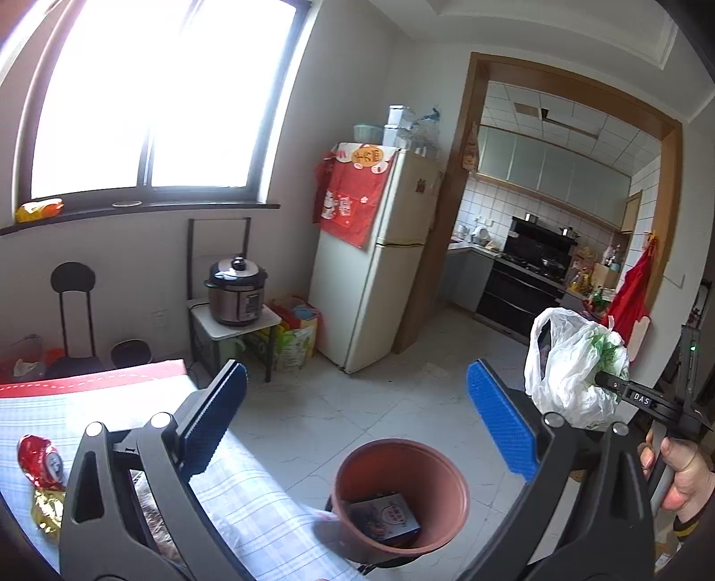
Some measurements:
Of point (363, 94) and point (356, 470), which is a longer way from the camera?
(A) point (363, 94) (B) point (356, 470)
A
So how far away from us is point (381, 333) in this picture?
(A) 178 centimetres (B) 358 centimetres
A
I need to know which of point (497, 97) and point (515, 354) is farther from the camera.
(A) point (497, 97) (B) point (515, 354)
B
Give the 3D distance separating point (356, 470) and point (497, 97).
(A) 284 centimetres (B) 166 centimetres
A
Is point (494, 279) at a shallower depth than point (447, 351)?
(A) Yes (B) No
B
